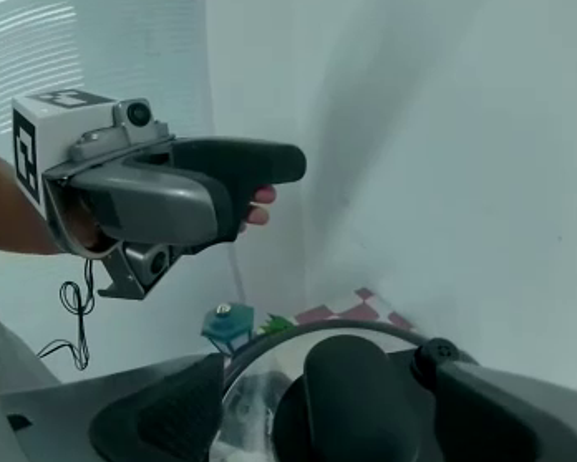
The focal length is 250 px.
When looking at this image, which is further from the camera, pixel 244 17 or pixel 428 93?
pixel 244 17

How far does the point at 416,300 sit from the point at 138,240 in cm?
52.4

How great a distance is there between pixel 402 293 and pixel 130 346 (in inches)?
40.93

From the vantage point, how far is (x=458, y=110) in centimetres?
30.8

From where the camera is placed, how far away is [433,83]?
33.5 cm

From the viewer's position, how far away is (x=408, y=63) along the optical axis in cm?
36.7

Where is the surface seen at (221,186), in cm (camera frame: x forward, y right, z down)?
(9.4, -2.5, -1.7)

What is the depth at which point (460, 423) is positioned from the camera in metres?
0.052

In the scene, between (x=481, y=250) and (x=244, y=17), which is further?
(x=244, y=17)

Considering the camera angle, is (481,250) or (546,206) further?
(481,250)

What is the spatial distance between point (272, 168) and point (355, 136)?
0.464m

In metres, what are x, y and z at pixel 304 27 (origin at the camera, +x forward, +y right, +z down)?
(0.635, 0.029, -0.606)

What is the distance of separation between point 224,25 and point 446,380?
90.7 cm

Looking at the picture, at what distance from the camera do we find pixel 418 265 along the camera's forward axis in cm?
45.9

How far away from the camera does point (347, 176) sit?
2.057 ft

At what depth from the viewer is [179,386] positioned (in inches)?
2.42

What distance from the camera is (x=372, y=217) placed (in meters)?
0.571
